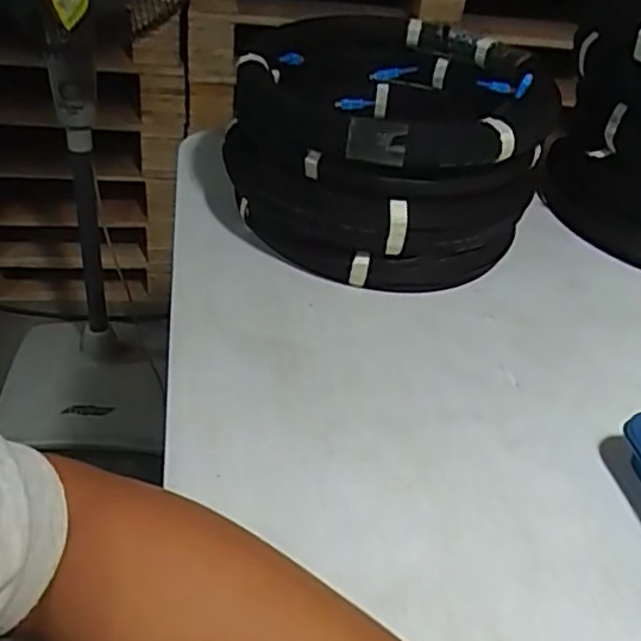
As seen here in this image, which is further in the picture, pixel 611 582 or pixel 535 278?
pixel 535 278

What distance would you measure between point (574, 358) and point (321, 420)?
0.24 metres

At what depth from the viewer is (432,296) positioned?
2.076 ft

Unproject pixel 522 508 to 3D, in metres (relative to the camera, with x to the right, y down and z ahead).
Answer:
(0.135, 0.125, 0.466)

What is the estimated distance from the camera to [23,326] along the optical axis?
5.381ft

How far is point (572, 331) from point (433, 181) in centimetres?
19.0

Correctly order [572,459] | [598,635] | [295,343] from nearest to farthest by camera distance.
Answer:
[598,635] < [572,459] < [295,343]

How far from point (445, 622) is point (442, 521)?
2.74 inches

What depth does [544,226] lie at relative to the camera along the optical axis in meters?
0.74

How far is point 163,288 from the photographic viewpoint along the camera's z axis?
167.2 cm

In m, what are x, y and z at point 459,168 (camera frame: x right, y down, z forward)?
(0.110, -0.120, 0.549)

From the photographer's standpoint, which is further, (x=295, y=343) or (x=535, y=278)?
(x=535, y=278)

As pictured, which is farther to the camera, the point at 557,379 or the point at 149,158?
the point at 149,158

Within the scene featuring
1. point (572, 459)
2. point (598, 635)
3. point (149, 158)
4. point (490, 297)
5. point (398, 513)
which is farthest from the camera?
point (149, 158)

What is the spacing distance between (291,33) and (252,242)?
0.21 m

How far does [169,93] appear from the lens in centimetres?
133.2

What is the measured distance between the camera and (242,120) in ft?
2.10

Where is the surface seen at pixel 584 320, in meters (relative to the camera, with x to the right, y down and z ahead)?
(0.239, 0.000, 0.630)

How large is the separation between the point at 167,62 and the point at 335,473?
1029mm

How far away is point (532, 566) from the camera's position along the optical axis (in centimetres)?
42.8

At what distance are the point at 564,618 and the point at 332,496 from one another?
0.15 metres

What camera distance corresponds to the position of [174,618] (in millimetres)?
315

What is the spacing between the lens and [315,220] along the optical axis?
0.59 meters
